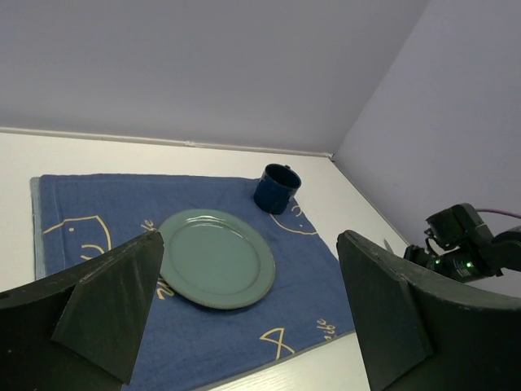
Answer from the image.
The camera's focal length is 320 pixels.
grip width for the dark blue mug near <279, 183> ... 3 in
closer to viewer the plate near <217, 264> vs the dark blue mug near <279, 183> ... The plate
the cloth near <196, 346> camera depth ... 17 in
